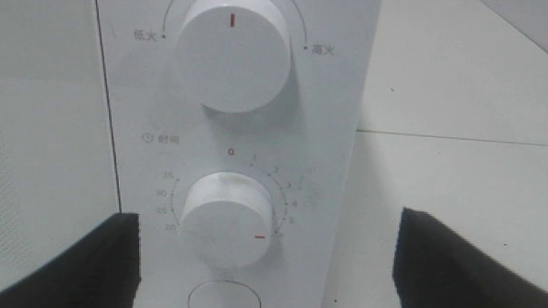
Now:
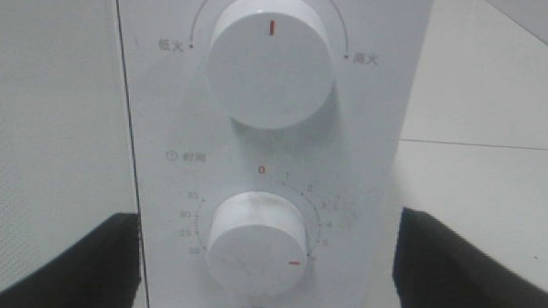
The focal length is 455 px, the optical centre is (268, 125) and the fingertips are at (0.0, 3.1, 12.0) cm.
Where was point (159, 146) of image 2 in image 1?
[136, 129]
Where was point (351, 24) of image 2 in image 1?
[309, 18]
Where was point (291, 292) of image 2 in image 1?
[259, 265]
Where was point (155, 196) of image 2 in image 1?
[133, 176]
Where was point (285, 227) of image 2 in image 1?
[251, 203]
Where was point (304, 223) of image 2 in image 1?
[271, 202]
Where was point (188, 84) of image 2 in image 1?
[161, 71]
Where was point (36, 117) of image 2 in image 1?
[24, 104]
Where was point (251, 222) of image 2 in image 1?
[219, 198]
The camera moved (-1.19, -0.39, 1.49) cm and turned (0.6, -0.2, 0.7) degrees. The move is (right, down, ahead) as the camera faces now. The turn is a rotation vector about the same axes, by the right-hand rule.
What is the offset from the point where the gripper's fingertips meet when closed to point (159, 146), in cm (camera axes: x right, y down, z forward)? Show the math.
In image 1: (136, 129)
Lens distortion: small
Corrected for the turn = (136, 129) rotated by (-0.6, 0.2, -0.7) degrees = (138, 135)
Shift in x = 138 − 159 = -21 px
Pixels from centre = 138 − 268 = -130 px
Depth = (focal length × move right − pixels from centre × move ahead) ÷ shift = (455 × (-1.19) − (-130) × 1.49) ÷ (-21) = (-541.45 − (-193.7)) ÷ (-21) = -347.75 ÷ (-21) = 16.6 cm
Right of the camera = (x − centre x) × depth ÷ focal length = (159 − 268) × 16.6 ÷ 455 = -4.0 cm
Down from the camera = (y − centre y) × depth ÷ focal length = (146 − 125) × 16.6 ÷ 455 = 0.8 cm
From the fingertips = (right, down, depth) − fingertips = (-4.0, 0.8, 16.6) − (0.0, 3.1, 12.0) = (-4.0, -2.3, 4.6) cm
Between the fingers? no
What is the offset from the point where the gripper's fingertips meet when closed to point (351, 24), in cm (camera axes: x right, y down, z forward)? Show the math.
In image 1: (309, 18)
Lens distortion: small
Corrected for the turn = (309, 18) rotated by (-0.6, 0.2, -0.7) degrees = (309, 22)
Shift in x = 309 − 351 = -42 px
Pixels from centre = 309 − 268 = 41 px
Depth = (focal length × move right − pixels from centre × move ahead) ÷ shift = (455 × (-1.19) − 41 × 1.49) ÷ (-42) = (-541.45 − 61.09) ÷ (-42) = -602.54 ÷ (-42) = 14.3 cm
Right of the camera = (x − centre x) × depth ÷ focal length = (351 − 268) × 14.3 ÷ 455 = 2.6 cm
Down from the camera = (y − centre y) × depth ÷ focal length = (24 − 125) × 14.3 ÷ 455 = -3.2 cm
From the fingertips = (right, down, depth) − fingertips = (2.6, -3.2, 14.3) − (0.0, 3.1, 12.0) = (2.6, -6.3, 2.3) cm
Between the fingers? no
